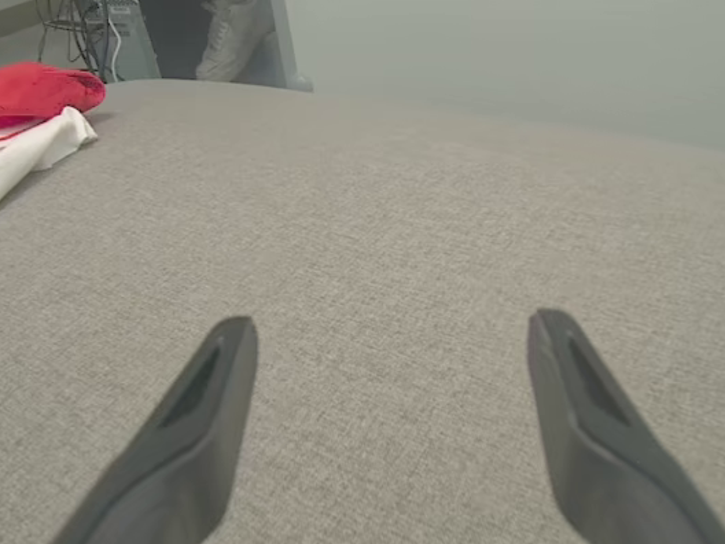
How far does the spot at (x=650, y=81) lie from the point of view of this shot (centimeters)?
Approximately 62.9 cm.
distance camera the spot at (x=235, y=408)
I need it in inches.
Its depth is about 3.6 in.
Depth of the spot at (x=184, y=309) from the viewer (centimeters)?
About 27.6 cm.
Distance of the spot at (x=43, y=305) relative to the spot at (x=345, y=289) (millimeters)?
My estimate is 130 mm.
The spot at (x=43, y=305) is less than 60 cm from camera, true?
yep
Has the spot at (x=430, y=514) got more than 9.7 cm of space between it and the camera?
yep
